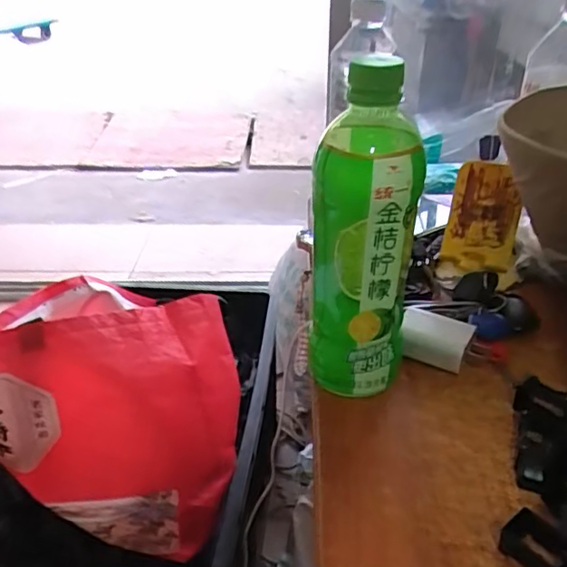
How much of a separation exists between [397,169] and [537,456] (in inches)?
7.34

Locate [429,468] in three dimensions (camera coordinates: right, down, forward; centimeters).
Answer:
(8.8, 11.1, 35.7)

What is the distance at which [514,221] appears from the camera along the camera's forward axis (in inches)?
19.59

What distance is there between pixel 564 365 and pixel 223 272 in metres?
1.364

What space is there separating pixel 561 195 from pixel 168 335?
17.24 inches

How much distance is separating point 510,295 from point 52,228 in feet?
5.942

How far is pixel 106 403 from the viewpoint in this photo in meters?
0.615

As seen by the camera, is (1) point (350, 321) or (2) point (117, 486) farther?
(2) point (117, 486)

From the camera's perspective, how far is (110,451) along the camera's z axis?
628 mm

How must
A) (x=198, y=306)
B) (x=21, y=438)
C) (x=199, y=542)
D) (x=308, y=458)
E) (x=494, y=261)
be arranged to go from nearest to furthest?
(x=494, y=261) < (x=21, y=438) < (x=199, y=542) < (x=198, y=306) < (x=308, y=458)

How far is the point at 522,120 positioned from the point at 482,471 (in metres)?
0.264

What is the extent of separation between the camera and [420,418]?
1.287 feet

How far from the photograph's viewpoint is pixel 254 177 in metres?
2.443

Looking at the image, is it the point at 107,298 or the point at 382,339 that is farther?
the point at 107,298

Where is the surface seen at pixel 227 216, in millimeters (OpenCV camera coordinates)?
(-193, -234, 2063)

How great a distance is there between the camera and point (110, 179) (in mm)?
2348

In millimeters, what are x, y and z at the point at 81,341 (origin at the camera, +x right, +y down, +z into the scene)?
(-205, 59, 606)

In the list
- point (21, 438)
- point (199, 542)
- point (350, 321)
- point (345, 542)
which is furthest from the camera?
point (199, 542)

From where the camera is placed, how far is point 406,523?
32.3 cm

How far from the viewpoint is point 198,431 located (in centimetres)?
68.0

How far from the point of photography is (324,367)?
40.2 cm

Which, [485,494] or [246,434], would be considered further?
[246,434]

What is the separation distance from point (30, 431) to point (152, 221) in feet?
4.990
